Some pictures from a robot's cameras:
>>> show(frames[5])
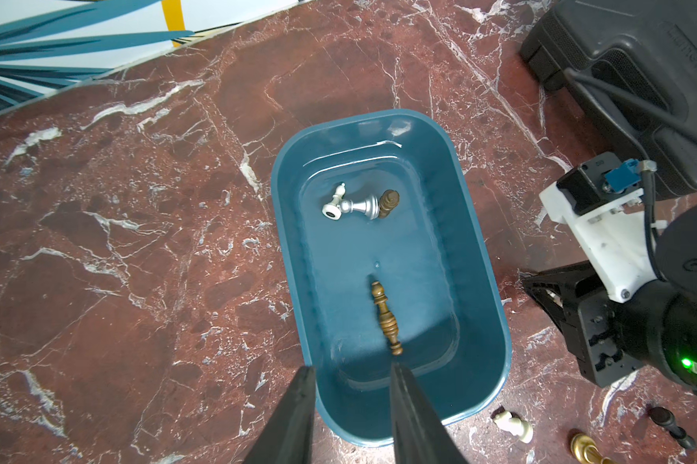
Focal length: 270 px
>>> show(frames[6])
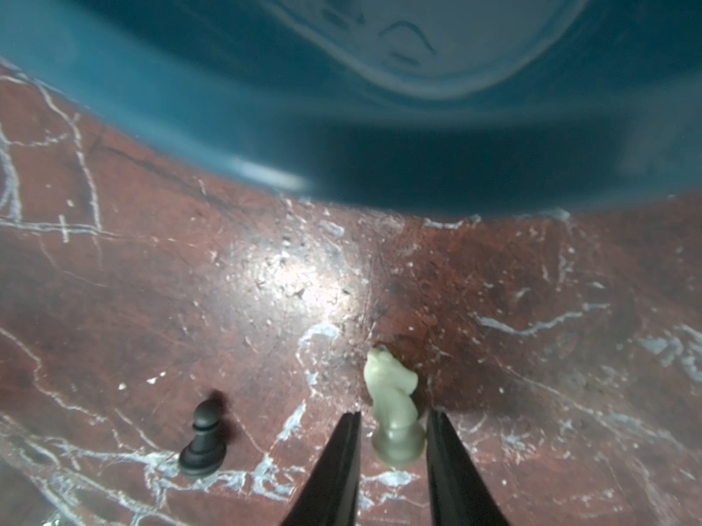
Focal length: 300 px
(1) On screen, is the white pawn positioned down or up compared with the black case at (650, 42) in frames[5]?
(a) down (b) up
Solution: a
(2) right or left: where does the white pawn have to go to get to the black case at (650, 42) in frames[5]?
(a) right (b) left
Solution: a
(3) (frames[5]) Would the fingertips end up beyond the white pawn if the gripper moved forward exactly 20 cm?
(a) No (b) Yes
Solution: b
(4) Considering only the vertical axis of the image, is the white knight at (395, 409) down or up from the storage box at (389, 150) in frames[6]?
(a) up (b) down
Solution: b
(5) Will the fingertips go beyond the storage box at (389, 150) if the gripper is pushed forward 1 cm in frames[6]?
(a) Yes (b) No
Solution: b
